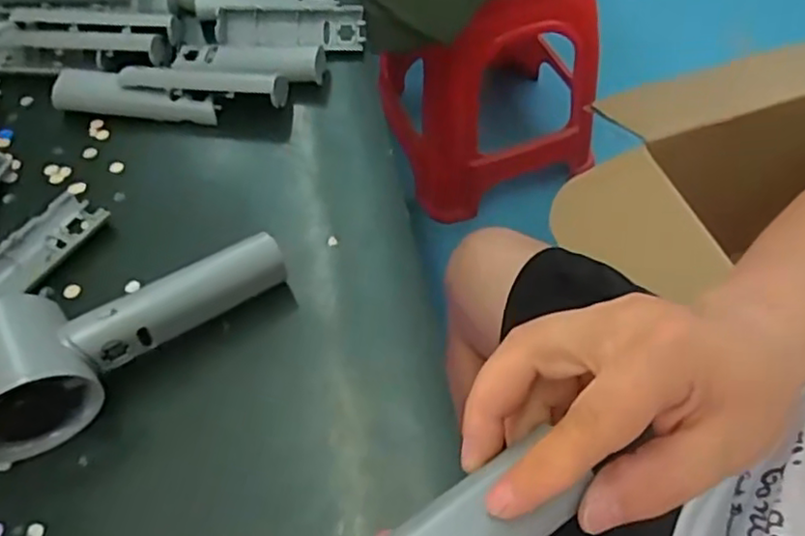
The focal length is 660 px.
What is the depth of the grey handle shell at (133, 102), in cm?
44.0
